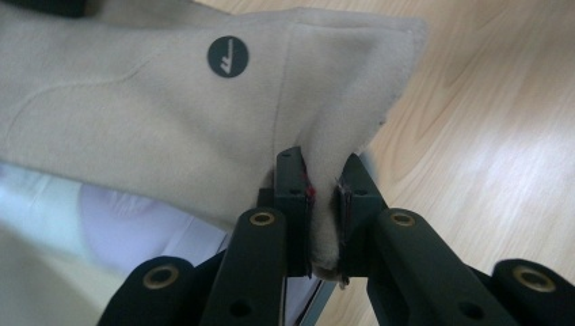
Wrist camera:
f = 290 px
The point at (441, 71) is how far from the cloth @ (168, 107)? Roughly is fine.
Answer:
Around 21 centimeters, point to point.
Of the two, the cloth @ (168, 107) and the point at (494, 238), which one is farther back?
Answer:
It's the point at (494, 238).
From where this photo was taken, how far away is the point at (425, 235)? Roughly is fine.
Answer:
Looks like 6 centimeters.
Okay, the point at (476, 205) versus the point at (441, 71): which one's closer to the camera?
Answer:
The point at (476, 205) is the nearer one.
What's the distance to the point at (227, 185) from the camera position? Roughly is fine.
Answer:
The camera is 10 centimeters from the point at (227, 185).
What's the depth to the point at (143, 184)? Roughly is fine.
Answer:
Maybe 11 centimeters.
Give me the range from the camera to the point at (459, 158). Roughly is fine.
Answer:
It's about 21 centimeters away.
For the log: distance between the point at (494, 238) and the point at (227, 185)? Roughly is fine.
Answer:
About 18 centimeters, straight-line.
